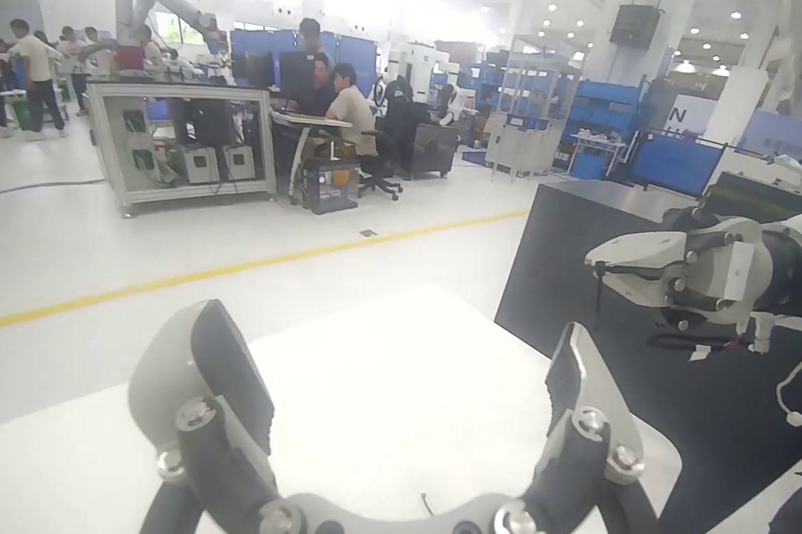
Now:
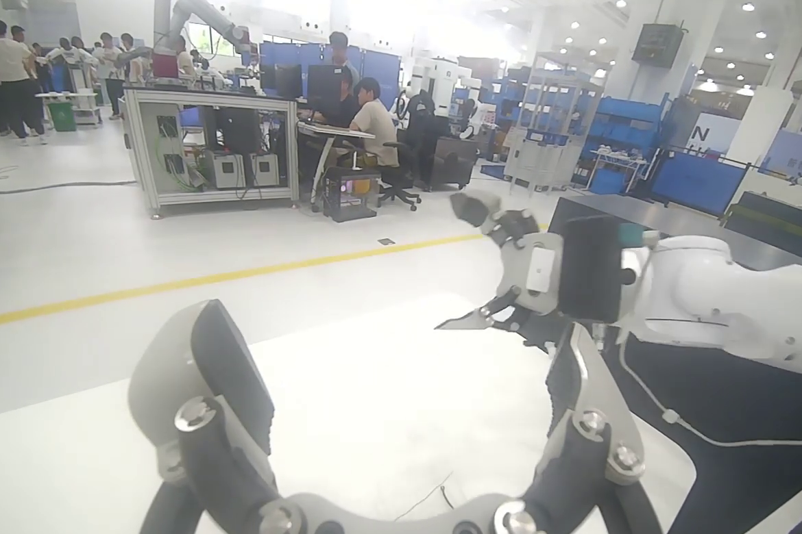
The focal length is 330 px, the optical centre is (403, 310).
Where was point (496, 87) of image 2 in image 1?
[475, 72]
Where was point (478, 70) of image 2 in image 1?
[456, 54]
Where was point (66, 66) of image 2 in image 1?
[29, 62]
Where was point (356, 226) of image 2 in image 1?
[337, 218]
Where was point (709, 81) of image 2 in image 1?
[685, 62]
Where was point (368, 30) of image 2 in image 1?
[343, 15]
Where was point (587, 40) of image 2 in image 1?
[565, 23]
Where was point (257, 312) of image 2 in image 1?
[237, 311]
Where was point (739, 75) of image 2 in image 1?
[715, 56]
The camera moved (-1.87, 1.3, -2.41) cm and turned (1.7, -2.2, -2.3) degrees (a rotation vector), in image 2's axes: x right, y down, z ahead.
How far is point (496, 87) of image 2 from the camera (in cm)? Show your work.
Same point in image 1: (475, 72)
Lens distortion: too large to triangulate
Estimated depth ≈ 606.2 cm
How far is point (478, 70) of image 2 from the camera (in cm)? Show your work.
Same point in image 1: (456, 54)
Lens distortion: too large to triangulate
Estimated depth ≈ 608.5 cm
